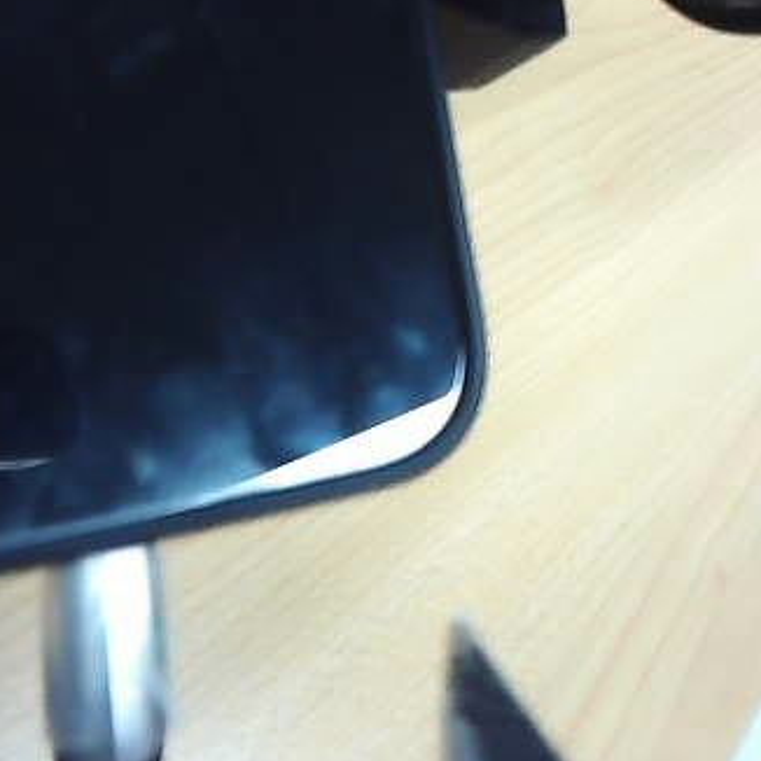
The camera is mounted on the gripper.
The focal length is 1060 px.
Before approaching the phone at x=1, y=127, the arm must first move 0.017m to the left and 0.043m up.
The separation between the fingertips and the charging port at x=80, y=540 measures 0.016m.
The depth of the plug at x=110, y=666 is 0.090m.
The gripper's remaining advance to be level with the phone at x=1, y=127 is 0.022m.
